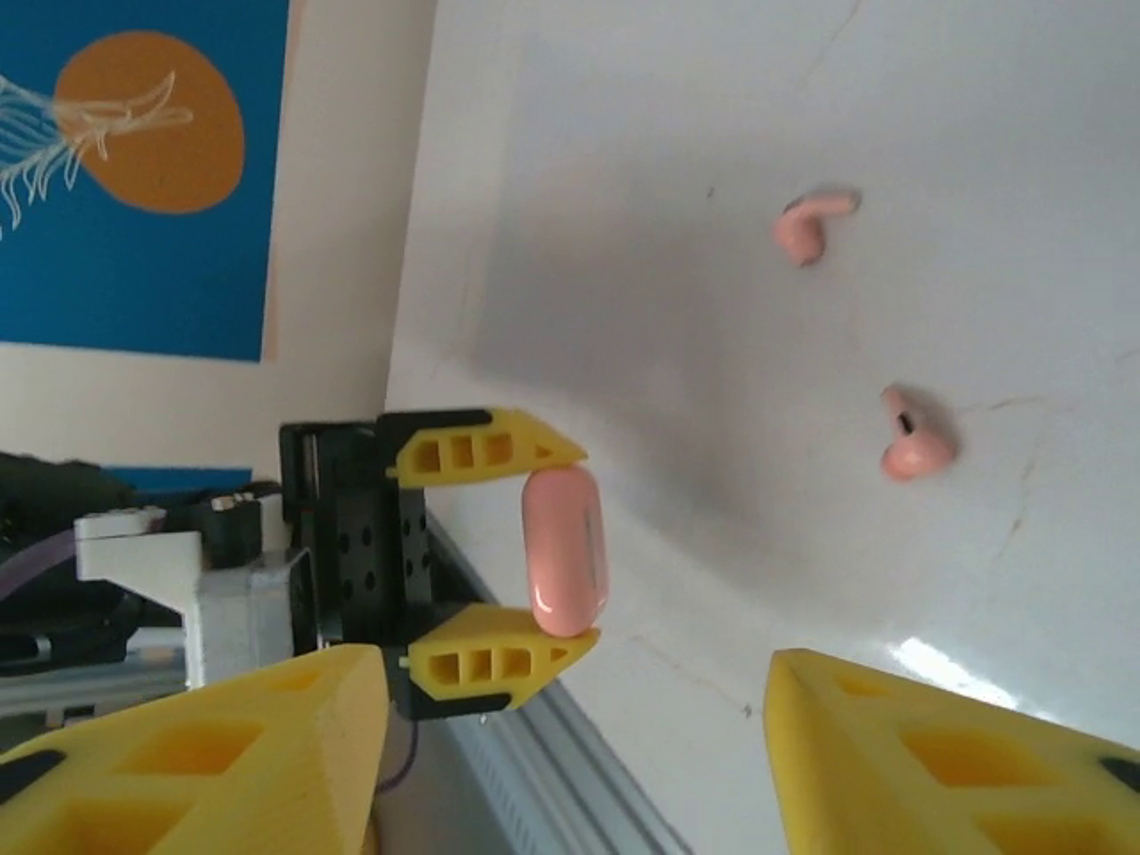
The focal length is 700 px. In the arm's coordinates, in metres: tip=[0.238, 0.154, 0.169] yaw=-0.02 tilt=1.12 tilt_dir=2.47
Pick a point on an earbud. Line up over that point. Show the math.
Earbud: pixel (920, 453)
Spot straight below the gripper: (1115, 601)
Error right in the picture ≈ -0.042 m
Error up in the picture ≈ 0.039 m
Picture right, in the arm's axes = (cos(yaw), sin(yaw)) = (cos(-0.02), sin(-0.02)) = (1.000, -0.020)
Picture up, in the arm's axes = (-sin(yaw), cos(yaw)) = (0.020, 1.000)
Move = error right × picture right + error up × picture up = -0.042 × (1.000, -0.020) + 0.039 × (0.020, 1.000) = (-0.041, 0.040) m
Target = tip + move = (0.238, 0.154) + (-0.041, 0.040) = (0.197, 0.194) m
Distance to move = √((-0.041)² + 0.040²) = 0.057 m
Lined up already (within 0.02 m)? 0.057 ≥ 0.02, so no
